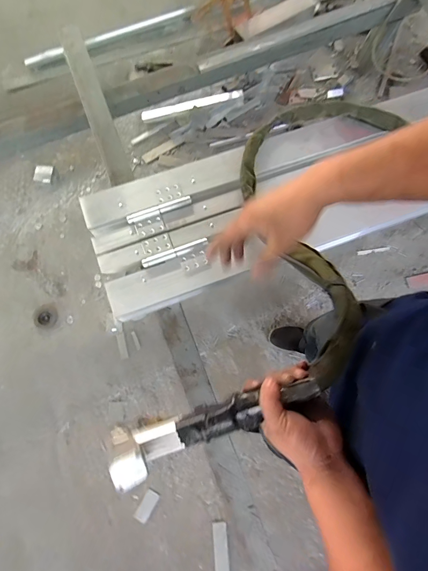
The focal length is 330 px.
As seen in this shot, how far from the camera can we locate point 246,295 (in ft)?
4.744

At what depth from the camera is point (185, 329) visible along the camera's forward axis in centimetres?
98.2

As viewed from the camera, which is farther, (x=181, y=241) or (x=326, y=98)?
(x=326, y=98)

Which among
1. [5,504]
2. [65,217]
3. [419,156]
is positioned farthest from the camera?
[65,217]

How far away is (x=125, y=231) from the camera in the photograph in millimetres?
939

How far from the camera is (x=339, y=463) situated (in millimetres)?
375

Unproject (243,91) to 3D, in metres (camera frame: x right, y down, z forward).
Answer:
(0.149, -0.990, 1.686)

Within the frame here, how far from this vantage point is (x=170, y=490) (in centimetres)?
124.0

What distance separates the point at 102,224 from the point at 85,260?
0.604 m

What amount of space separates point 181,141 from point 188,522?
65.24 inches

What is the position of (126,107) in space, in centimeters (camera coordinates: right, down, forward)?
(-34.5, -70.0, 130.0)

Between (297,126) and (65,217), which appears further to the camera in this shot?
(65,217)

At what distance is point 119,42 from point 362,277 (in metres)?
1.734

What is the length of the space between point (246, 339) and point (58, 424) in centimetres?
82.8

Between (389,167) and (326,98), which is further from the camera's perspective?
(326,98)

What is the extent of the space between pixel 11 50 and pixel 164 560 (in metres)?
2.428

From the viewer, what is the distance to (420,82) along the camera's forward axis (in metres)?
1.767

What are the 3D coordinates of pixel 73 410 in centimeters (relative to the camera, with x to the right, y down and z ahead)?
(-56.4, 50.1, 132.2)

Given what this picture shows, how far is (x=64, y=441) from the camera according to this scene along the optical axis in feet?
4.234

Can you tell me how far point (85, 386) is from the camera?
1.348 m

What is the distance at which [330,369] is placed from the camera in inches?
15.66

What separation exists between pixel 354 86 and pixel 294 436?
2.029 meters

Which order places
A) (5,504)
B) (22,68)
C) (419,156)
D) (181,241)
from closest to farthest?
(419,156) < (181,241) < (5,504) < (22,68)
